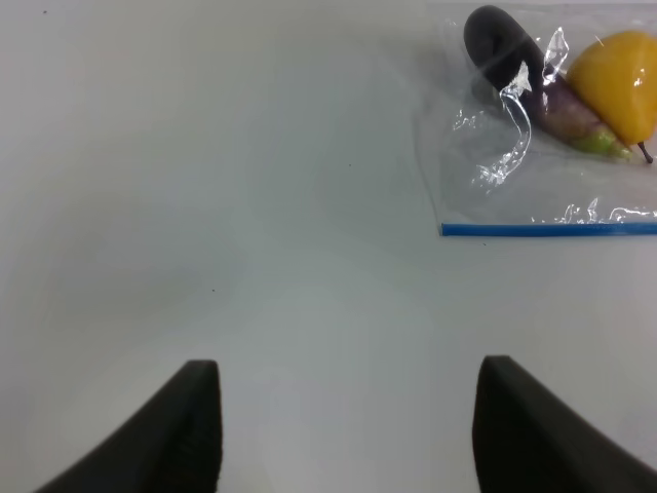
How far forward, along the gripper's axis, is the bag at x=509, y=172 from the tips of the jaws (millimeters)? Estimated 348 millimeters.
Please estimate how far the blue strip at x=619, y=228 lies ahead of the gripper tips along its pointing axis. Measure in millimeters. Approx. 302 millimeters.
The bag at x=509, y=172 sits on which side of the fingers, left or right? Going by the photo, right.
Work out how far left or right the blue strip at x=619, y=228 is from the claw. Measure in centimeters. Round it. From here, 20 centimeters to the right.
